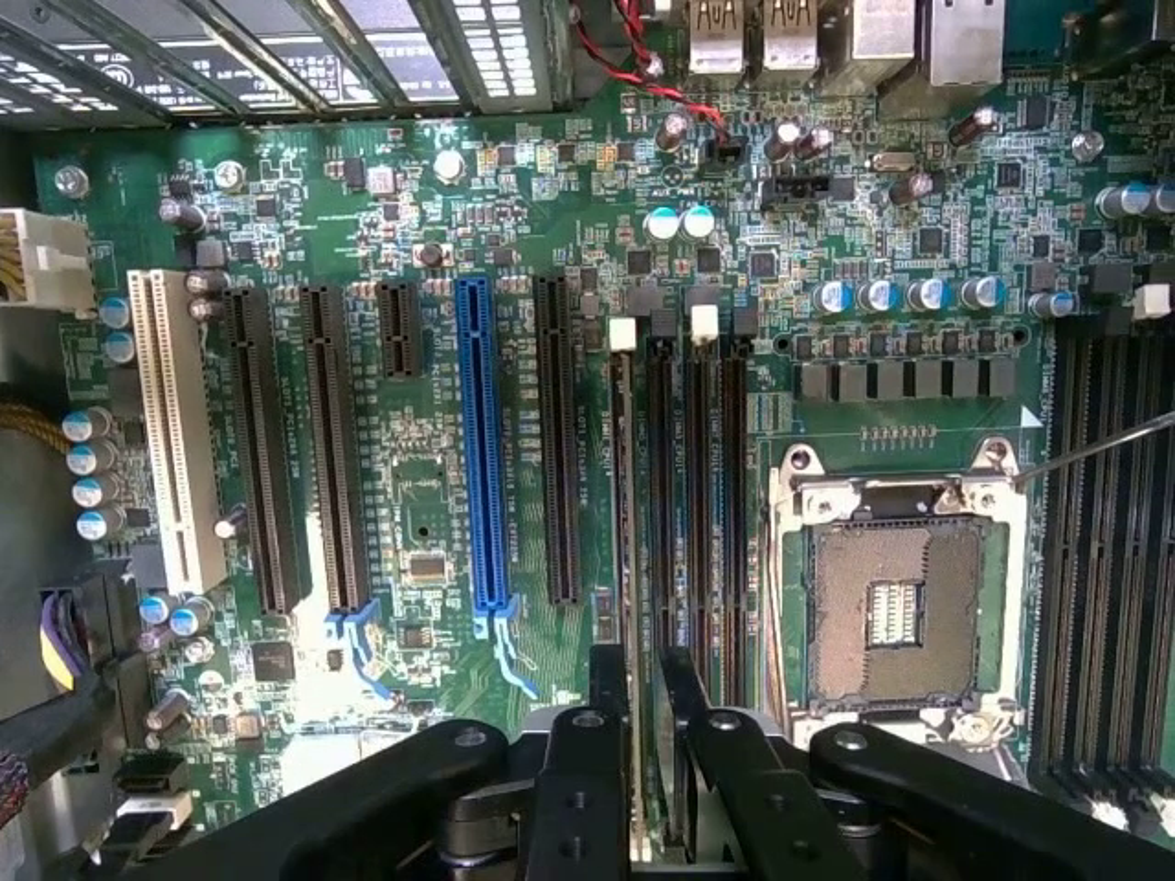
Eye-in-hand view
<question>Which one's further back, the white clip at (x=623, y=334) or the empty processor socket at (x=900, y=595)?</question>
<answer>empty processor socket</answer>
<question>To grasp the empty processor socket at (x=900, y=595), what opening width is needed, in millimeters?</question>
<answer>50</answer>
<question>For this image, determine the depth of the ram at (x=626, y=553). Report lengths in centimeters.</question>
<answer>20.6</answer>
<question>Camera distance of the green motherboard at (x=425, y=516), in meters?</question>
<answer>0.207</answer>
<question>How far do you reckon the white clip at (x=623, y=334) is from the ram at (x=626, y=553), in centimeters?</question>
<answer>6.3</answer>
